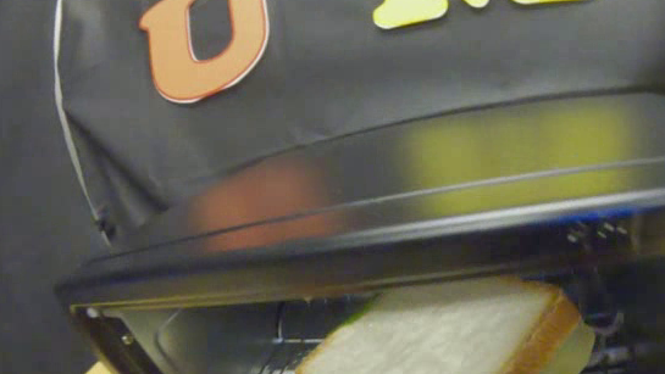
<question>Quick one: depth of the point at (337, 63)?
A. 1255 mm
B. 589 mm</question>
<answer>B</answer>
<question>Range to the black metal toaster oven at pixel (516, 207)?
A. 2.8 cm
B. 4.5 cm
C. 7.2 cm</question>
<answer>C</answer>
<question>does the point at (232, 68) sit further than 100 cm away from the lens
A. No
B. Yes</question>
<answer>A</answer>
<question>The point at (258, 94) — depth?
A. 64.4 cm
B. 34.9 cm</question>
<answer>A</answer>
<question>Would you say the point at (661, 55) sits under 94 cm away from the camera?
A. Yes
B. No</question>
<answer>A</answer>
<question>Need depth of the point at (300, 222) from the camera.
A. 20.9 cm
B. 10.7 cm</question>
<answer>B</answer>
